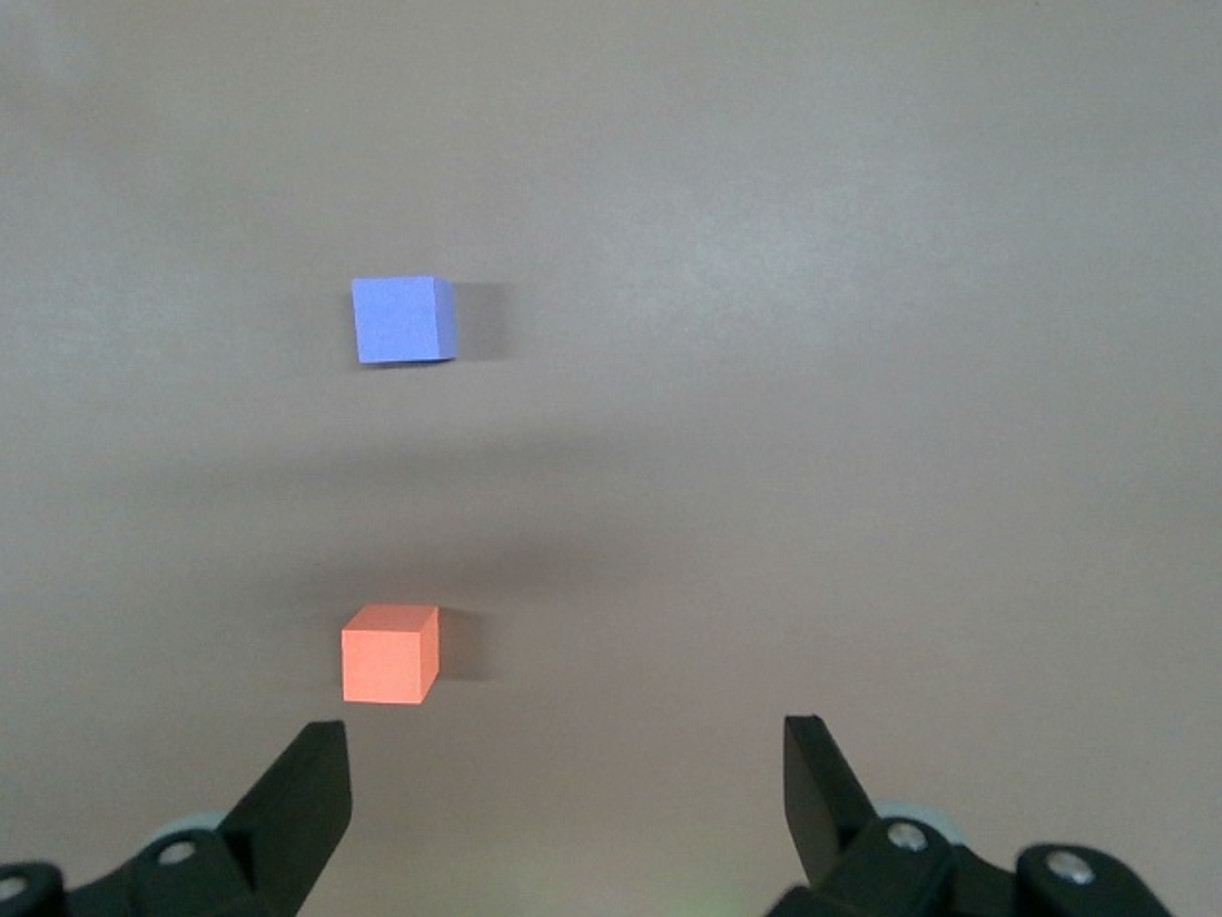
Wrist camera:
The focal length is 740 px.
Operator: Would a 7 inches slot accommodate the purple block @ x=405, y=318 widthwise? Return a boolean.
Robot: True
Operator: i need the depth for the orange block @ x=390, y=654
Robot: 22.5 inches
